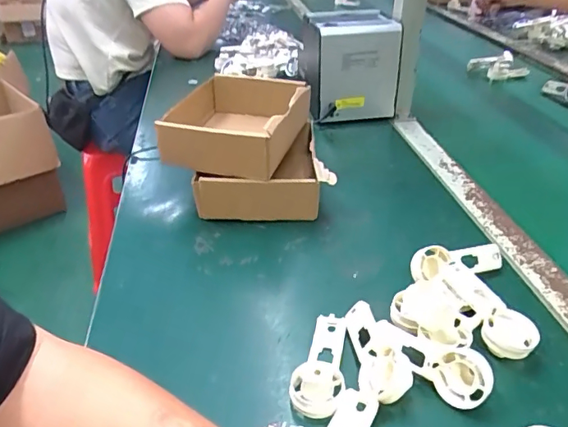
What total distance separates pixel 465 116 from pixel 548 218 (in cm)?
24.0

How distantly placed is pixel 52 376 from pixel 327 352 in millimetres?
204

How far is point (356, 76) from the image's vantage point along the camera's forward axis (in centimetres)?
76.1

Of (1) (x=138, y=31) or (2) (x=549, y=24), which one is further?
(2) (x=549, y=24)

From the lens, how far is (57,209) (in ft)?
6.169

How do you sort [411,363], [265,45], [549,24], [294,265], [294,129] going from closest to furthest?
[411,363]
[294,265]
[294,129]
[265,45]
[549,24]

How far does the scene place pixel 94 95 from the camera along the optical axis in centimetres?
120.5

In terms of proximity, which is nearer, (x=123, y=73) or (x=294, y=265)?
(x=294, y=265)

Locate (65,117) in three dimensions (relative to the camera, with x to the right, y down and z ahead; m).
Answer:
(-0.570, -0.249, 1.308)

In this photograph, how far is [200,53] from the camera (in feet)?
3.645

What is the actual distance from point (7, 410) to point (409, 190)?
1.617 feet

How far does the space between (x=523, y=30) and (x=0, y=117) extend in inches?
66.92

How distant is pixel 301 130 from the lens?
66.1 centimetres

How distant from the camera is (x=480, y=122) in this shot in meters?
0.874

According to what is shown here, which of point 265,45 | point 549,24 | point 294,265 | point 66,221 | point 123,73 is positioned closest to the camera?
point 294,265

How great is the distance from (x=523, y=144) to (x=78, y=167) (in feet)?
4.745

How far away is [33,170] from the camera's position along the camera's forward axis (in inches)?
69.63

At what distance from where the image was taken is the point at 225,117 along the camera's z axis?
69.1cm

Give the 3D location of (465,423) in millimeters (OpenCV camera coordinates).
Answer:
(126, 146, 349)

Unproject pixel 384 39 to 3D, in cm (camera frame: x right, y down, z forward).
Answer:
(14.8, -25.8, 74.1)

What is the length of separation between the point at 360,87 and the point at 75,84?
763mm

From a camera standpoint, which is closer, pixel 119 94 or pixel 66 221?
pixel 119 94

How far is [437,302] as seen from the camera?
0.414 meters
